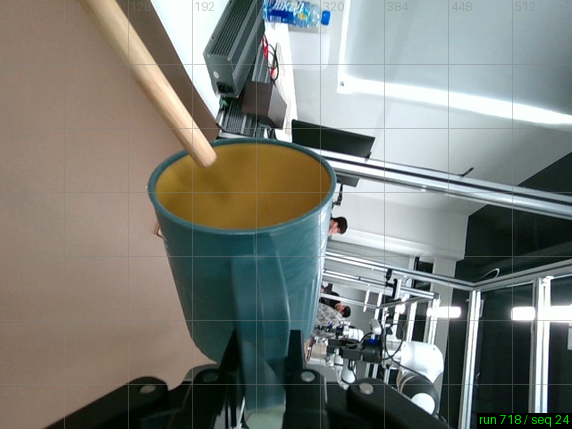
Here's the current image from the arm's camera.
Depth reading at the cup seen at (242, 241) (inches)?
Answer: roughly 4.7 in
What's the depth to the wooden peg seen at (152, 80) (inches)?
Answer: roughly 4.8 in
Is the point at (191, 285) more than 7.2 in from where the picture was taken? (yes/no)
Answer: no
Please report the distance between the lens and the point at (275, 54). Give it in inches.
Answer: roughly 48.9 in
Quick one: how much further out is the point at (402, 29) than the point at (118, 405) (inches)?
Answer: roughly 102.0 in
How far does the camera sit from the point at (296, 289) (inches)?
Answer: roughly 5.6 in
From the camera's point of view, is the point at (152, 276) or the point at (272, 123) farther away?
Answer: the point at (272, 123)
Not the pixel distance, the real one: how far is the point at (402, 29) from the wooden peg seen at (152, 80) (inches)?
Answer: roughly 121.6 in
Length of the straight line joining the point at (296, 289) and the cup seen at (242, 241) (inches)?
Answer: roughly 1.4 in
